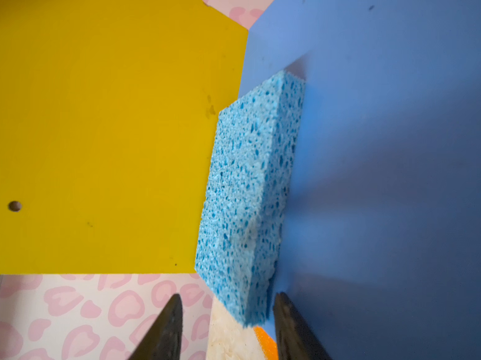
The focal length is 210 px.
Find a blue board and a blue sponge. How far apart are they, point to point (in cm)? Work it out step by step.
Blue board: pixel (400, 275), depth ≈ 6.2 cm
Blue sponge: pixel (239, 238), depth ≈ 11.4 cm
Gap across the image ≈ 4.5 cm
Depth gap = 11.4 - 6.2 = 5.2 cm
Total distance = sqrt(gap across the image^2 + depth gap^2) = sqrt(4.5^2 + 5.2^2) = 6.9 cm
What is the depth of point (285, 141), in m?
0.106
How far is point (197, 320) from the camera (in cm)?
52.6
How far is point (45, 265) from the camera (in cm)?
12.4
